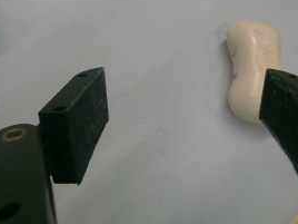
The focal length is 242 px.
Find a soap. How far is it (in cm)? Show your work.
Location: (253, 68)
Edges: (253, 21), (253, 123)
Span in pixels = 123 - 21 = 102 px
True span ≈ 8.5 cm
Distance from the camera = focal length * true span / span in pixels = 242 * 8.5 / 102 = 20.2 cm
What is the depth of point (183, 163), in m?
0.174
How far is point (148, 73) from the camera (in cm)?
19.9
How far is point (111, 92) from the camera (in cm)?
18.6
